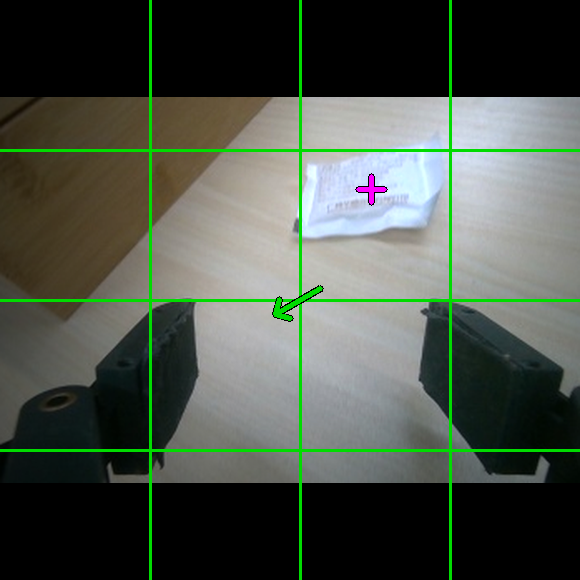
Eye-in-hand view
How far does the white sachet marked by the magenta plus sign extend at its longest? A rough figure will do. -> 0.06 m.
